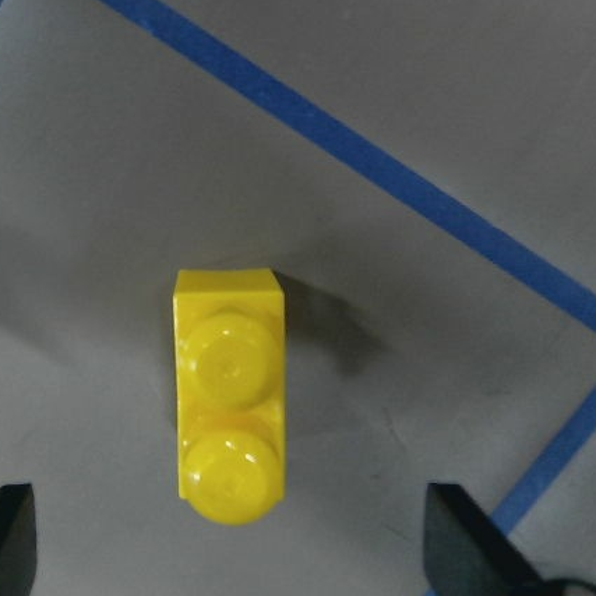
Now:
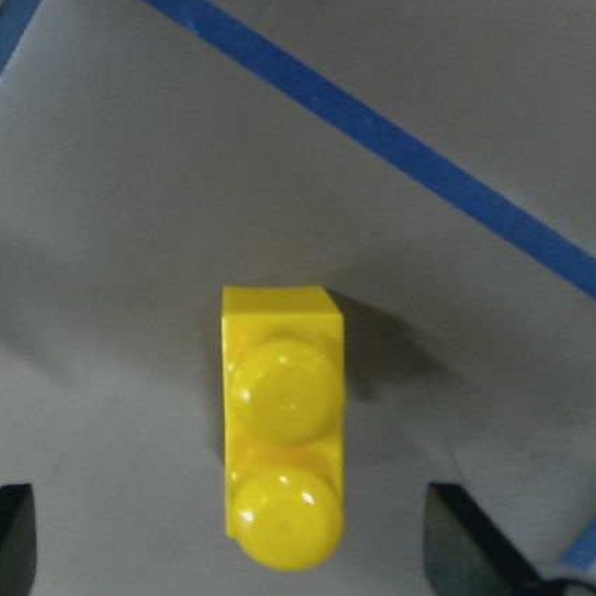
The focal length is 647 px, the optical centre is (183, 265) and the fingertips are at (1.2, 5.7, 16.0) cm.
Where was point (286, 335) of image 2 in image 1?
[231, 311]
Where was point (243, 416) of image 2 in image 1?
[192, 384]
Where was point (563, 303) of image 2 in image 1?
[490, 283]
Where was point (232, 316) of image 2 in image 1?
[183, 294]
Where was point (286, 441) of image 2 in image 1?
[230, 406]
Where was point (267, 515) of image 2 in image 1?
[212, 473]
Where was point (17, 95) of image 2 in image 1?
out of view
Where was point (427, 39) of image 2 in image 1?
[364, 39]
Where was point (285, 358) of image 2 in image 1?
[228, 330]
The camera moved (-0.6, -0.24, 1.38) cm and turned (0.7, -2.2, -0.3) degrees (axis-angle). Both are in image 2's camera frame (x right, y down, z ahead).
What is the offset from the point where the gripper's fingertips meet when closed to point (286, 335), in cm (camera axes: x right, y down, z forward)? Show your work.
Match in image 1: (231, 311)
Lens distortion: small
Corrected for the turn = (231, 311) rotated by (-0.7, 2.2, 0.3) degrees = (256, 319)
Parallax in x = 256 - 286 = -30 px
Pixels from centre = 256 - 183 = 73 px
Depth = (focal length · move right - pixels from centre · move ahead) / parallax = (647 · (-0.6) - 73 · 1.38) / (-30) = (-388.2 - 100.74) / (-30) = -488.94 / (-30) = 16.3 cm
Right of the camera = (x - centre x) · depth / focal length = (286 - 183) · 16.3 / 647 = 2.6 cm
Down from the camera = (y - centre y) · depth / focal length = (335 - 265) · 16.3 / 647 = 1.8 cm
Offset = (right, down, depth) - fingertips = (2.6, 1.8, 16.3) - (1.2, 5.7, 16.0) = (1.4, -3.9, 0.3) cm
Would the fingertips close on that exact spot? no
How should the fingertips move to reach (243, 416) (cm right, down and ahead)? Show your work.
Match in image 1: (192, 384)
Lens distortion: small
Corrected for the turn = (192, 384) rotated by (-0.7, 2.2, 0.3) degrees = (216, 392)
Parallax in x = 216 - 243 = -27 px
Pixels from centre = 216 - 183 = 33 px
Depth = (focal length · move right - pixels from centre · move ahead) / parallax = (647 · (-0.6) - 33 · 1.38) / (-27) = (-388.2 - 45.54) / (-27) = -433.74 / (-27) = 16.1 cm
Right of the camera = (x - centre x) · depth / focal length = (243 - 183) · 16.1 / 647 = 1.5 cm
Down from the camera = (y - centre y) · depth / focal length = (416 - 265) · 16.1 / 647 = 3.8 cm
Offset = (right, down, depth) - fingertips = (1.5, 3.8, 16.1) - (1.2, 5.7, 16.0) = (0.3, -1.9, 0.1) cm
Would the fingertips close on that exact spot? no
